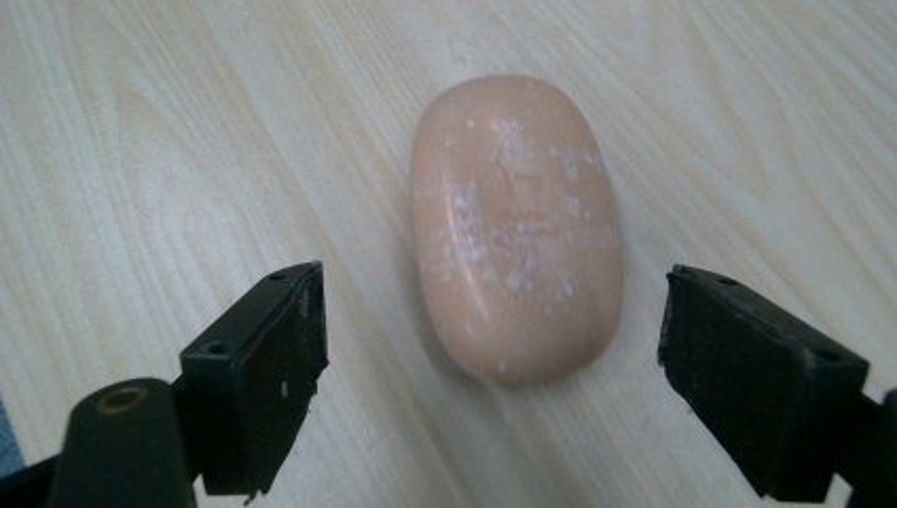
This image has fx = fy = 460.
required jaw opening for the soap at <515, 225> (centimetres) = 5.8
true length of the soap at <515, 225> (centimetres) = 8.9
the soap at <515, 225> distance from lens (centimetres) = 12.4
